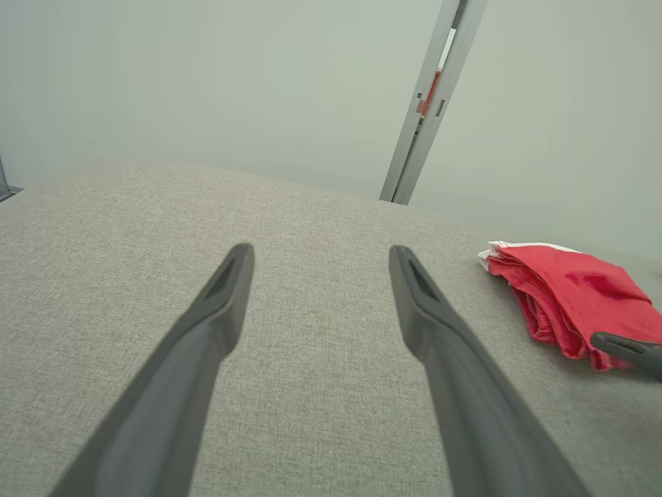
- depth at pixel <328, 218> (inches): 16
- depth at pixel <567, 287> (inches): 12
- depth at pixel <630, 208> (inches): 34
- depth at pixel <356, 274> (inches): 13
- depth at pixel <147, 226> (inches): 13
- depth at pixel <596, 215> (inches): 35
